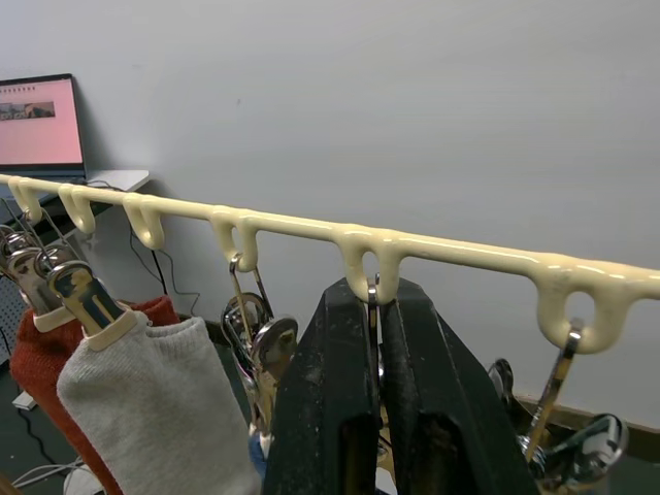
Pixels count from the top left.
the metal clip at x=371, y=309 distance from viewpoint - 0.085 m.
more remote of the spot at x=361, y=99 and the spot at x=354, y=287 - The spot at x=361, y=99.
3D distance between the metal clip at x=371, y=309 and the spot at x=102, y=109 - 1.033 m.
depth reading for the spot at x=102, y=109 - 0.910 m.
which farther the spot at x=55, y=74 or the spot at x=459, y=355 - The spot at x=55, y=74.
